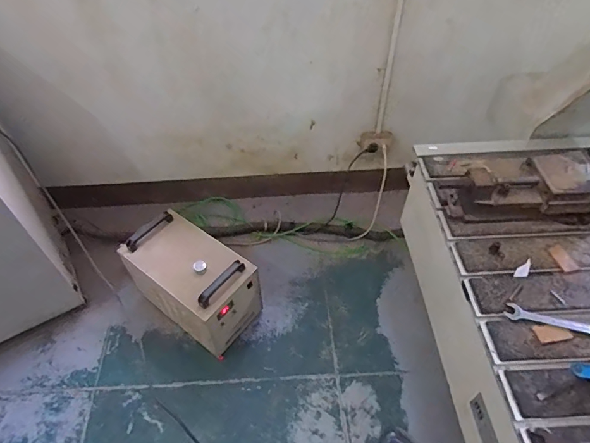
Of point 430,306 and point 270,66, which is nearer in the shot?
point 430,306

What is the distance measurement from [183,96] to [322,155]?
0.681m

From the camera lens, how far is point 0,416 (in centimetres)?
144.1

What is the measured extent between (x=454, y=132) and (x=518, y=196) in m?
0.857

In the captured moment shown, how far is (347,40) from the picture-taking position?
5.114 ft

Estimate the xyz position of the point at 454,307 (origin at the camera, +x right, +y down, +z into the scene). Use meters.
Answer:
(0.405, 0.220, 1.059)

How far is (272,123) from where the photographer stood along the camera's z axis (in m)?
1.816

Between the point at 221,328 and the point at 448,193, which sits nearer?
the point at 448,193

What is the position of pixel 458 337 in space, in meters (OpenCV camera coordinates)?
(0.401, 0.285, 1.021)

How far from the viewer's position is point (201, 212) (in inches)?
79.34

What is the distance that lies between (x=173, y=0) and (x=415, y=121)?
41.52 inches

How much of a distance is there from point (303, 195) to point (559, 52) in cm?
115.0

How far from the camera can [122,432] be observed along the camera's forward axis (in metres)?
1.397

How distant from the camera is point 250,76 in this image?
168.4 cm

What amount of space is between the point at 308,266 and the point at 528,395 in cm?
115.6

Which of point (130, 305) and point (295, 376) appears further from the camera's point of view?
point (130, 305)

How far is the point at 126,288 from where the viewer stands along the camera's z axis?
1.725 metres

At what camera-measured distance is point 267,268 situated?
1841 millimetres

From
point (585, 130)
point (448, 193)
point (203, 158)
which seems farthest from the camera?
point (203, 158)

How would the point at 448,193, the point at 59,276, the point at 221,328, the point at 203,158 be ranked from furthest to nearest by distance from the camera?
1. the point at 203,158
2. the point at 59,276
3. the point at 221,328
4. the point at 448,193

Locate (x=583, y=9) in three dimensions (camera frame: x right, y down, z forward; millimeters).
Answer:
(1032, -762, 1508)

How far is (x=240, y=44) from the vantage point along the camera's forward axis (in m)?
1.592

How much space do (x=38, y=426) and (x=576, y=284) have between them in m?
1.718
